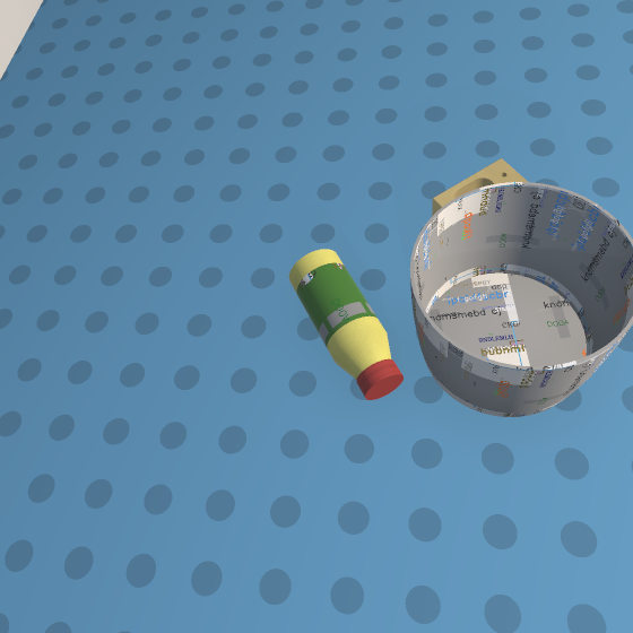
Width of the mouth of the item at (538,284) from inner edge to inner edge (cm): 12.6
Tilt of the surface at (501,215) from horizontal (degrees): 88
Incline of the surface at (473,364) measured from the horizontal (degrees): 90
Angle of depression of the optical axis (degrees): 60
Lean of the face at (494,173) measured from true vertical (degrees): 90
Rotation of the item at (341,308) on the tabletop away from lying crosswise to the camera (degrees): 64
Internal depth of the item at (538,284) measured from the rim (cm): 9.3
